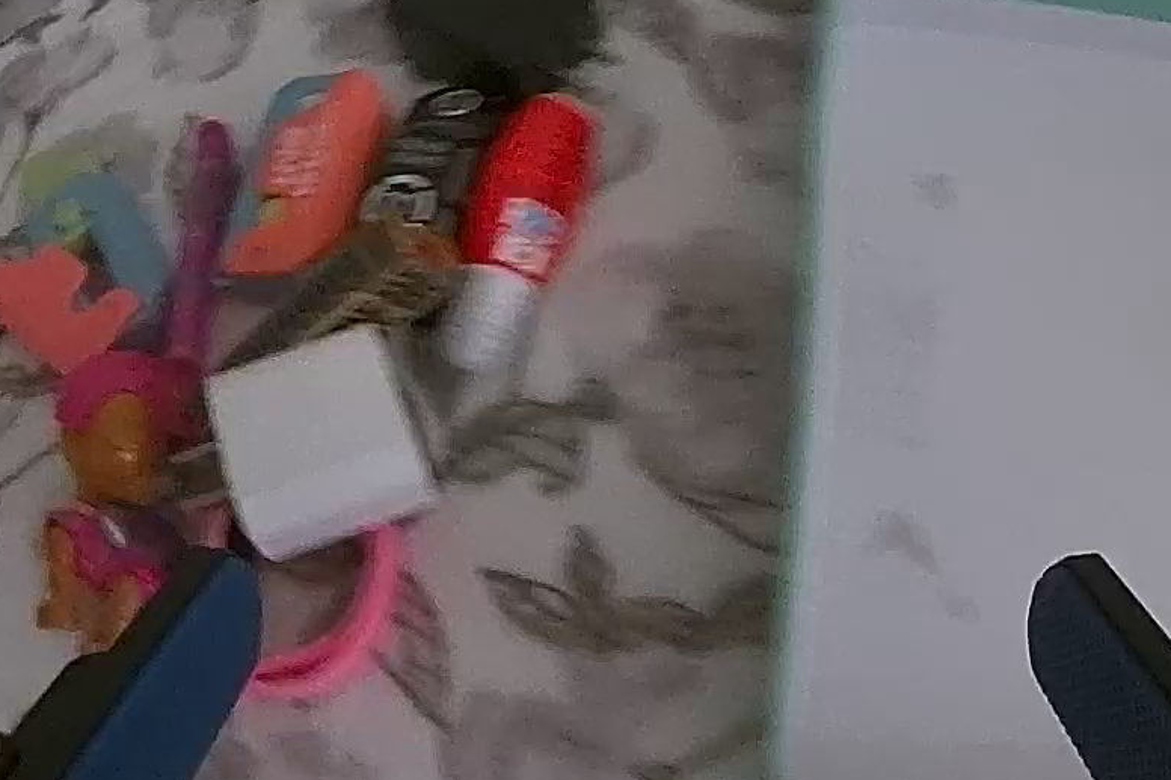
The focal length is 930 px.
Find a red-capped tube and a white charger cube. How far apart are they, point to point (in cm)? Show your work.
Red-capped tube: at (540, 163), depth ≈ 23.8 cm
White charger cube: at (314, 435), depth ≈ 18.7 cm
Gap across the image ≈ 7.7 cm
Depth gap = 23.8 - 18.7 = 5.1 cm
Distance = √(gap across the image² + depth gap²) = √(7.7² + 5.1²) = 9.2 cm
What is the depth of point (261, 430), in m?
0.186
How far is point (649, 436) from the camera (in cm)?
22.2
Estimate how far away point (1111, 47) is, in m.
0.256
